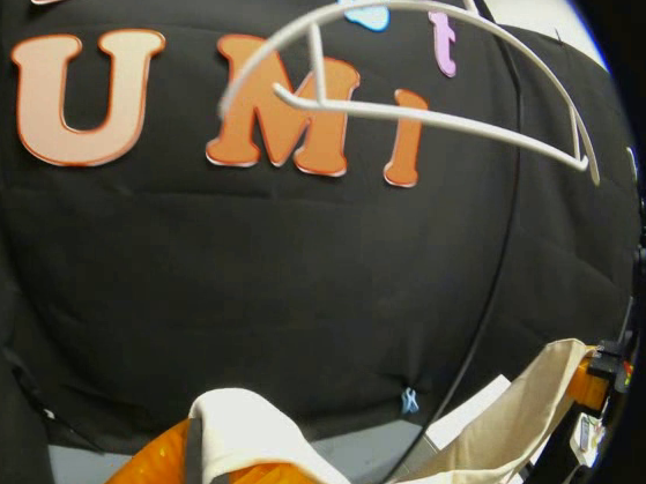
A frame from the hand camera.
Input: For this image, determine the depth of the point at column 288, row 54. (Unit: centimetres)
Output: About 67.5cm from the camera.
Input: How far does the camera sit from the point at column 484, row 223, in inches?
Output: Close to 45.7in.
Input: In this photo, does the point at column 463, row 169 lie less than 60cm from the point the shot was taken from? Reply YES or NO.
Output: NO
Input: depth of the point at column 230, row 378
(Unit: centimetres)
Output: That's 93.9cm.
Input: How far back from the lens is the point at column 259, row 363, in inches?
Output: About 38.0in.
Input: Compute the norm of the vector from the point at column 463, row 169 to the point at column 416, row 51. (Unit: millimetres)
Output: Roughly 404mm in a straight line.
